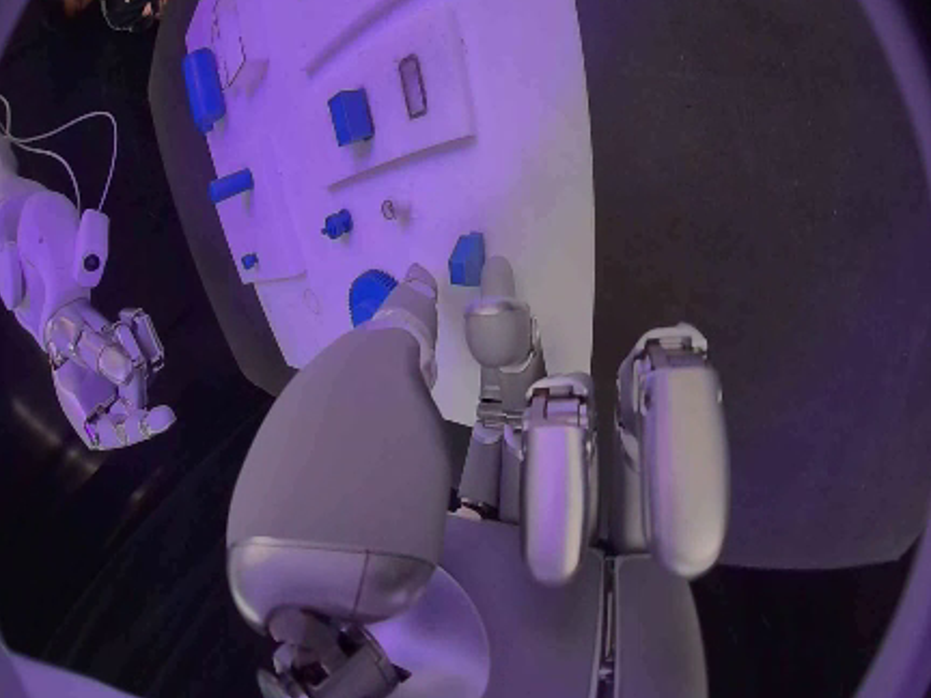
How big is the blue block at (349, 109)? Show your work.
Real size: about 2.4 cm
Opposite edges: (345, 90), (356, 141)
Apparent size = sqrt((356 - 345)^2 + (141 - 90)^2) = 52 px
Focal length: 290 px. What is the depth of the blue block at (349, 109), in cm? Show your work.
Depth = focal length * real size / apparent size = 290 * 2.4 / 52 = 13.4 cm
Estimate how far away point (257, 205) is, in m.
0.23
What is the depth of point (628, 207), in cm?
11.4
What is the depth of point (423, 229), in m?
0.17
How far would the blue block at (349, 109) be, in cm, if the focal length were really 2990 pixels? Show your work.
Depth = focal length * real size / apparent size = 2990 * 2.4 / 52 = 138.0 cm
